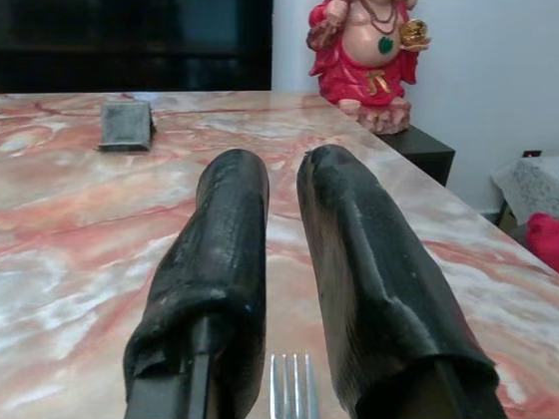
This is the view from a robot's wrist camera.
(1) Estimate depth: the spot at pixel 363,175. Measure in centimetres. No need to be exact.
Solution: 8 centimetres
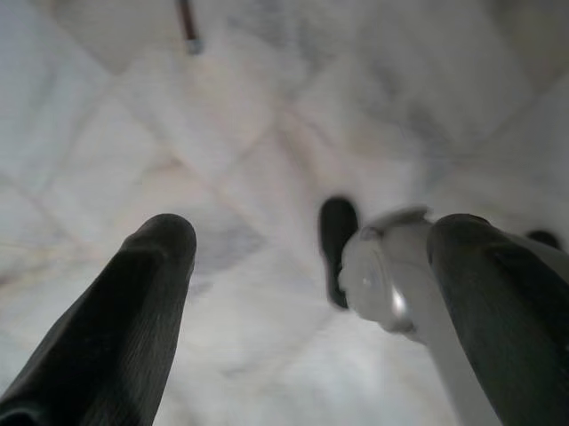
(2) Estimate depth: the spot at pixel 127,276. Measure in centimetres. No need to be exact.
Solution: 7 centimetres
